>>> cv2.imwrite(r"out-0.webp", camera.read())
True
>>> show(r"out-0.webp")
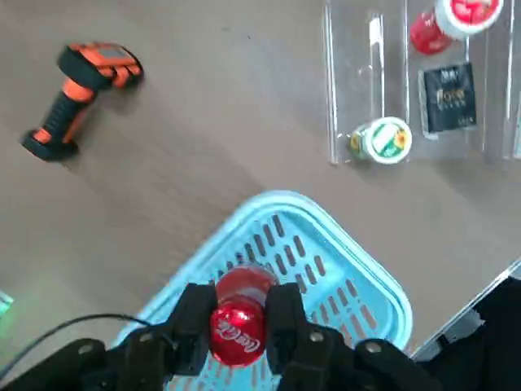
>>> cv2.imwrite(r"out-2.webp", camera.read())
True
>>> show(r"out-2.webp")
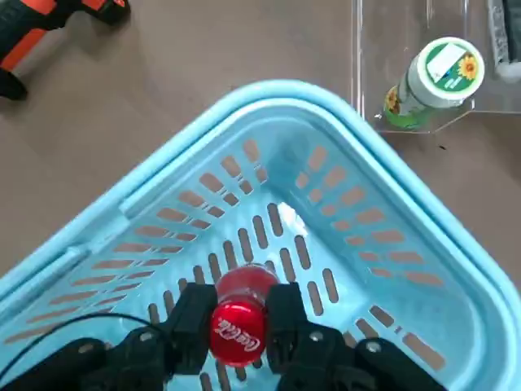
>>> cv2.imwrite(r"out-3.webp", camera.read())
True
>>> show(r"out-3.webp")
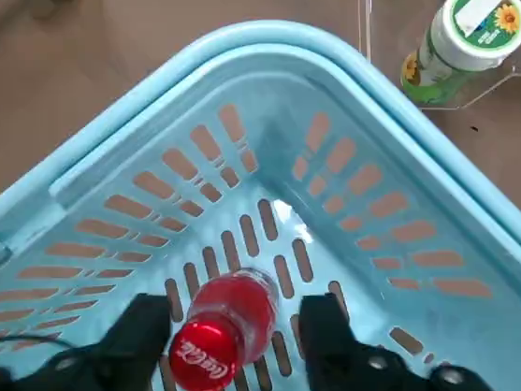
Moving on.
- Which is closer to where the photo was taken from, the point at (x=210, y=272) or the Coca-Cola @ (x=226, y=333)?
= Coca-Cola @ (x=226, y=333)
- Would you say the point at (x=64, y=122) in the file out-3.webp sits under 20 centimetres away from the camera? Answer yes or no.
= no
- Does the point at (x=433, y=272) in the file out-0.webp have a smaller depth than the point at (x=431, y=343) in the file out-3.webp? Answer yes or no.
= no
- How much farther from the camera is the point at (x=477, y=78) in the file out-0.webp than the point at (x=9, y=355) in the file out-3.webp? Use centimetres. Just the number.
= 21.3
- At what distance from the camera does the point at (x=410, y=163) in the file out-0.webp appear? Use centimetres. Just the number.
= 48.9
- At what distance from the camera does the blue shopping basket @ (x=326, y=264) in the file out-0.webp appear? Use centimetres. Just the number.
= 51.7
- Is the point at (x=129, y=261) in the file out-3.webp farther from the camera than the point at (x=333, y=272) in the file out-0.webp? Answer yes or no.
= no
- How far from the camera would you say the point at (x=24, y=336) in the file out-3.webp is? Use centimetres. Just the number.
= 24.8
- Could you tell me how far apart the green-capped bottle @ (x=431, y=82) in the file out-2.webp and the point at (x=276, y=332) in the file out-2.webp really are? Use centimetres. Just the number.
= 24.0
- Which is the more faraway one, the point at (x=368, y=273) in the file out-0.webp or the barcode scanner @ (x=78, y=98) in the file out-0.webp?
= barcode scanner @ (x=78, y=98) in the file out-0.webp
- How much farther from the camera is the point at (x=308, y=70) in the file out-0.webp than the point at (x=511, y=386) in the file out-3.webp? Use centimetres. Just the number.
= 31.2
